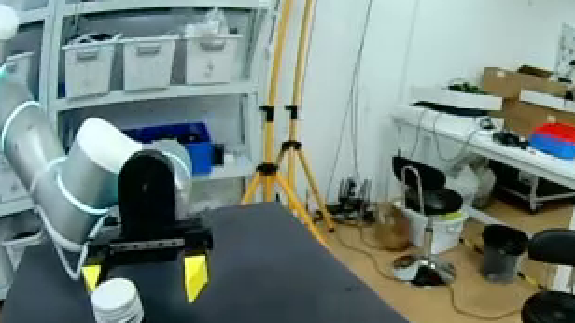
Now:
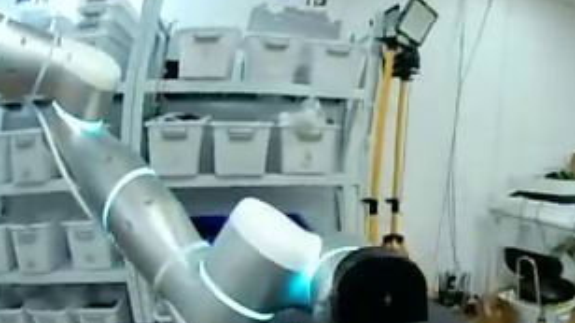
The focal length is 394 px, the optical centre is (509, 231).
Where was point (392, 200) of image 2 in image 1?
[292, 107]
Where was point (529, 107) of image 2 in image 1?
[444, 18]
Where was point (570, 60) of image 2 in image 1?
out of view
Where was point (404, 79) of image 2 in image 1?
out of view
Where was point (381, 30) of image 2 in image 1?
out of view
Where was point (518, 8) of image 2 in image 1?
out of view
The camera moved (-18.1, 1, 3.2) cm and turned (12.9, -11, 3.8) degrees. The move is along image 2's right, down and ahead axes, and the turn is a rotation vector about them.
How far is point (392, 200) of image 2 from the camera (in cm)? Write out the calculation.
Same point in image 1: (292, 107)
Lens distortion: too large to triangulate
Depth ≈ 198.8 cm
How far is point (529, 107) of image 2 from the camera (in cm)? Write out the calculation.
Same point in image 1: (444, 18)
Lens distortion: too large to triangulate
Depth ≈ 286.3 cm
